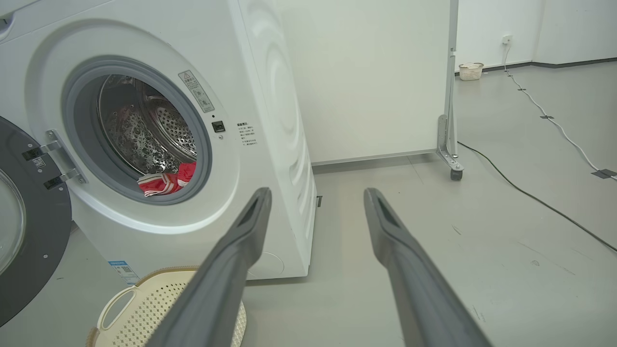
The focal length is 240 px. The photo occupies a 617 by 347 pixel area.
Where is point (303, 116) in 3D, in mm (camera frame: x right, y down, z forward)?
(-23, -349, 1089)

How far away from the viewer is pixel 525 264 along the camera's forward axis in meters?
0.615

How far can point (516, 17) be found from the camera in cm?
254.5

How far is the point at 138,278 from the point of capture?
745 millimetres

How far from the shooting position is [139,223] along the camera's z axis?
0.634 metres

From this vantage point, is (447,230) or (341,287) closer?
(341,287)

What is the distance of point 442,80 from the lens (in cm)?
96.7

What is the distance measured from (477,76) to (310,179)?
9.159 feet

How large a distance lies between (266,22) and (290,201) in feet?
1.407

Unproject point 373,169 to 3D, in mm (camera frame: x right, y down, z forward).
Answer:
(337, -117, 1236)

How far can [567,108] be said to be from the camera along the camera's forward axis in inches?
57.40

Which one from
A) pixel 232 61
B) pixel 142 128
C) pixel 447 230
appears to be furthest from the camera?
pixel 447 230

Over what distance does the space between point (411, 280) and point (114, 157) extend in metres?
0.749

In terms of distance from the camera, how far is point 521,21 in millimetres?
2558

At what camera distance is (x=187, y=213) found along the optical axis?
612 mm

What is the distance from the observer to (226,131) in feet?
1.599

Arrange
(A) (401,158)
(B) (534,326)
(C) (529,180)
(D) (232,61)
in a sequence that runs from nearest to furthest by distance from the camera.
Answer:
1. (D) (232,61)
2. (B) (534,326)
3. (C) (529,180)
4. (A) (401,158)

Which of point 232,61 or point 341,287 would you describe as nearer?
point 232,61

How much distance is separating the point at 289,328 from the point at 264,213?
598 millimetres

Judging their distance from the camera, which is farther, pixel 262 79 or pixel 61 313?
pixel 61 313

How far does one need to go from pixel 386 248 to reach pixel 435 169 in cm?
118.6

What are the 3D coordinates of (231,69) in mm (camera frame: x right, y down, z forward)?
(-134, -215, 412)

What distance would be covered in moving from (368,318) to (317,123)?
826 millimetres
